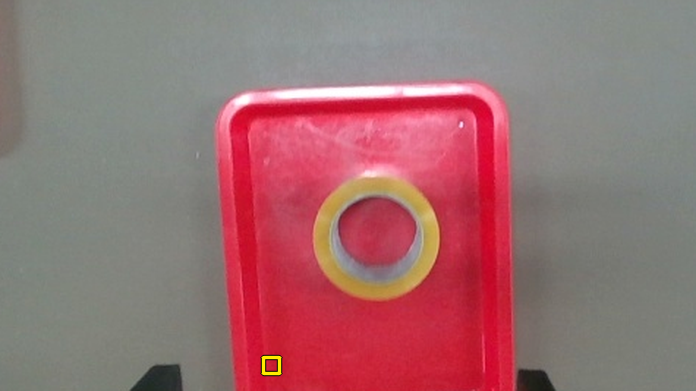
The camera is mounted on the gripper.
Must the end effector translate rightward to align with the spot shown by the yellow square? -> no
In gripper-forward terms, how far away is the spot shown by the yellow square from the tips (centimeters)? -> 38.1
